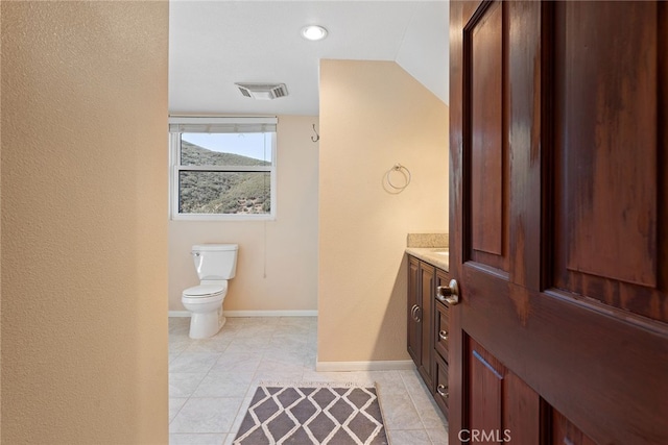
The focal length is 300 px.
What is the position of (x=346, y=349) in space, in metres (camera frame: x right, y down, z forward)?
(0.09, 0.96, 2.23)

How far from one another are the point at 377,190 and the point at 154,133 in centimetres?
159

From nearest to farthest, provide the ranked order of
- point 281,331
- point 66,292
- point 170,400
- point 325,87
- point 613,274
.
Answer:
point 613,274 → point 66,292 → point 170,400 → point 325,87 → point 281,331

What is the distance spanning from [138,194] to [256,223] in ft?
8.58

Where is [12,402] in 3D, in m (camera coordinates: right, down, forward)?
(-0.54, 0.30, 0.50)

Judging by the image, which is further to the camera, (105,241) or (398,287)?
(398,287)

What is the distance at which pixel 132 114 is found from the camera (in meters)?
0.79

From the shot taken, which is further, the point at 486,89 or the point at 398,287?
the point at 398,287

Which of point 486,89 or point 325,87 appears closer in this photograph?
point 486,89

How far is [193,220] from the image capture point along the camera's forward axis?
3.38m

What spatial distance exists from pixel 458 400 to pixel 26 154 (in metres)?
1.12

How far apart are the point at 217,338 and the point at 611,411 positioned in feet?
9.65

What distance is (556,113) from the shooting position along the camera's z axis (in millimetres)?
486

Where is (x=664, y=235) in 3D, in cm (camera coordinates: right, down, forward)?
(38, 1, 34)

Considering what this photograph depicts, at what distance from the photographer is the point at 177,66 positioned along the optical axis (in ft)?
7.59

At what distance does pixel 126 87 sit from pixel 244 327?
2739mm

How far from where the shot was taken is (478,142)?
29.3 inches

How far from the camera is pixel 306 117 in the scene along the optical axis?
3.38 m

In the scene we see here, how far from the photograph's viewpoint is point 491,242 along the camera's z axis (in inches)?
27.0

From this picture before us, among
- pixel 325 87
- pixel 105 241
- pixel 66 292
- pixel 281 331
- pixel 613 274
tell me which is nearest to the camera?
pixel 613 274

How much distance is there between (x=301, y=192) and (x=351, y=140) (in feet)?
4.37

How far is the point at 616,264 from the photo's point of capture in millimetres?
396

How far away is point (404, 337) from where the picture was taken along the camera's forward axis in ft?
7.38
